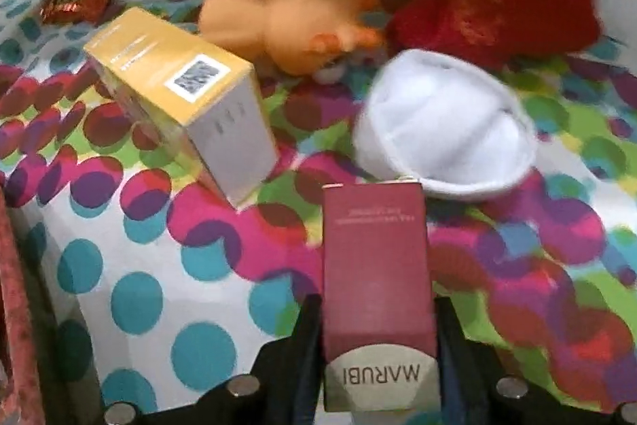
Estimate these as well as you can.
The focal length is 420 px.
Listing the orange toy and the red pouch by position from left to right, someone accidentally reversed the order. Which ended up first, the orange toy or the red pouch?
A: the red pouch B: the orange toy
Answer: A
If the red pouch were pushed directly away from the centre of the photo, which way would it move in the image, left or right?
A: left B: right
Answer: B
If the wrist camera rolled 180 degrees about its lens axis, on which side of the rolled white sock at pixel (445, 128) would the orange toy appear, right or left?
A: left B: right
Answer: B
